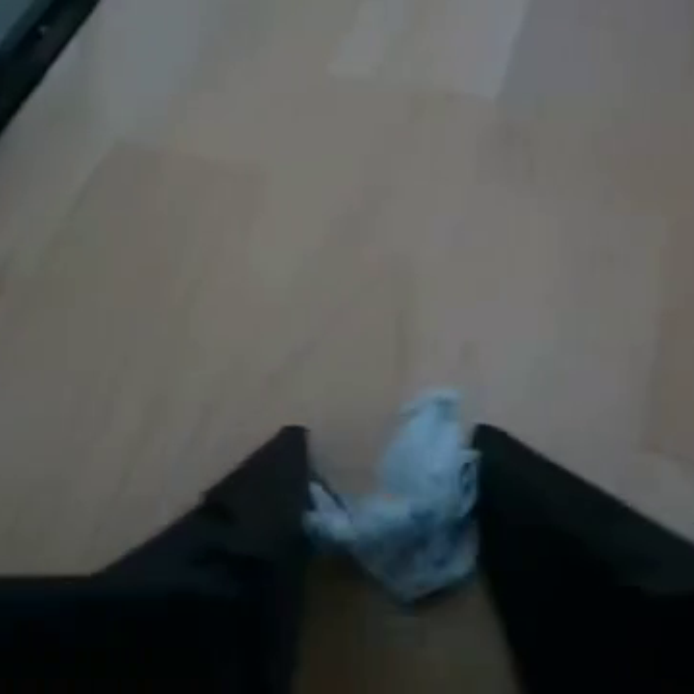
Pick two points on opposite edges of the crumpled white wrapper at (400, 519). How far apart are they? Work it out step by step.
Real size: about 2.5 cm
Edges: (354, 558), (478, 457)
Apparent size = sqrt((478 - 354)^2 + (558 - 457)^2) = 160 px
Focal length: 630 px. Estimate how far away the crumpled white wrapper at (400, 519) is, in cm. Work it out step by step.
Depth = focal length * real size / apparent size = 630 * 2.5 / 160 = 9.8 cm
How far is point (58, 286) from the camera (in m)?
0.13
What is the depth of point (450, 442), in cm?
10.8
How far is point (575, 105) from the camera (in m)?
0.14
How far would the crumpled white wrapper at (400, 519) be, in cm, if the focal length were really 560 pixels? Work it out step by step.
Depth = focal length * real size / apparent size = 560 * 2.5 / 160 = 8.8 cm
